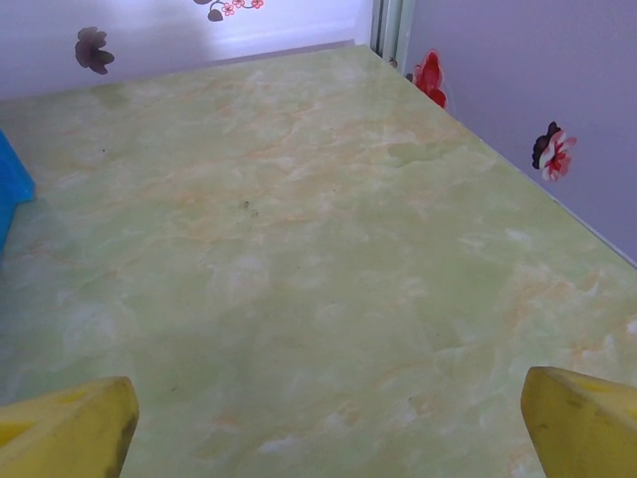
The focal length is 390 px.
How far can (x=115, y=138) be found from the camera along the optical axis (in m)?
0.301

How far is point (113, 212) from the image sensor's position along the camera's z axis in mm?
242

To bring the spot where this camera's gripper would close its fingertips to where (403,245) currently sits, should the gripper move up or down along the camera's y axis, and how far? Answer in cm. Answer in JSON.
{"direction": "up", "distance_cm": 3.3}

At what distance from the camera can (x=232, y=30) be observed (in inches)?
15.79

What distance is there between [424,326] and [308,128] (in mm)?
189

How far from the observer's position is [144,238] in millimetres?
227

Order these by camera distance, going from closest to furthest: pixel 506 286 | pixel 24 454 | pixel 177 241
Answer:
pixel 24 454
pixel 506 286
pixel 177 241

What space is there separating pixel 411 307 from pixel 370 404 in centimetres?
5.4

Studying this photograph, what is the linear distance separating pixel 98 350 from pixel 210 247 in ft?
0.249

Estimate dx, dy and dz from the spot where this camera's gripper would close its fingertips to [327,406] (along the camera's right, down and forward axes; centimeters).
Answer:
(0.1, 3.3, 6.8)

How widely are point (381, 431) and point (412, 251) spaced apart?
0.100 meters

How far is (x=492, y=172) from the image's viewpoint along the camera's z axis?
0.270 meters

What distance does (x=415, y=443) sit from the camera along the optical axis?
0.151 metres

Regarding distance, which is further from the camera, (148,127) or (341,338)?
(148,127)

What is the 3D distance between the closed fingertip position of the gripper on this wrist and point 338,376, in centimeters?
8.0

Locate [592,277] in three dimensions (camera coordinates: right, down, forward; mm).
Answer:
(147, 20, 207)

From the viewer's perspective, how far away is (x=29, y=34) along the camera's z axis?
1.117ft

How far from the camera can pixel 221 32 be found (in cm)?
39.8

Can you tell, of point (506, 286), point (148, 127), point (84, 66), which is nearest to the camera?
point (506, 286)

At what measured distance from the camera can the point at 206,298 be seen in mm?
198

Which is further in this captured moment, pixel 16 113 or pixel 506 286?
pixel 16 113

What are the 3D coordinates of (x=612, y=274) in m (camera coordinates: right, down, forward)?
(0.158, 0.019, 0.208)

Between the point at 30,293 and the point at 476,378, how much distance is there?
0.736ft

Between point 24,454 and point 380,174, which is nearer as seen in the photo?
point 24,454

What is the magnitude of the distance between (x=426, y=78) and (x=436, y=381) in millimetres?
378

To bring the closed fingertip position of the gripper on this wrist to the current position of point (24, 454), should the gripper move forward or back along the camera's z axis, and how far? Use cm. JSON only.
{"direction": "back", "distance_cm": 3.1}

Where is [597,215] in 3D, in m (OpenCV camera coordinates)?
(0.212, -0.018, 0.294)
